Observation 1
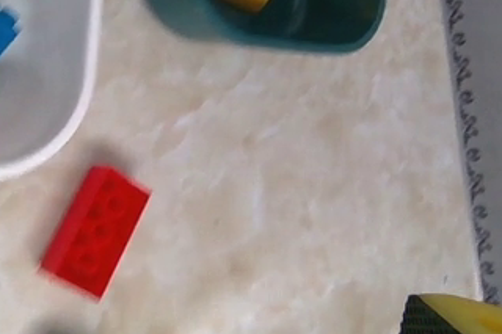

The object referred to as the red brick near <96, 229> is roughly 2.5 inches long.
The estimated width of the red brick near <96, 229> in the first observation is 1.4 inches.
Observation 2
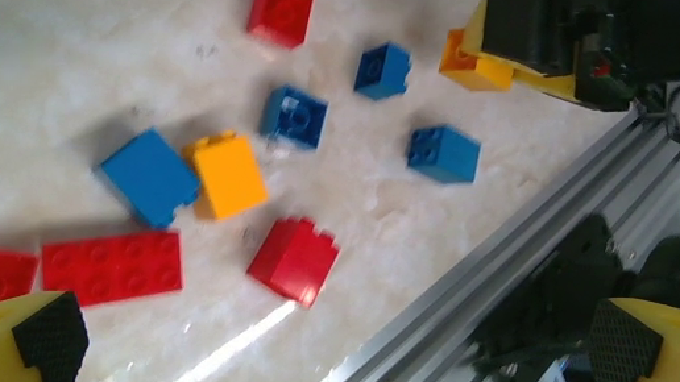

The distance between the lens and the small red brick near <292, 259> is 11.3 inches.
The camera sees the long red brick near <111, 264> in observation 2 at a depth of 9.8 inches.
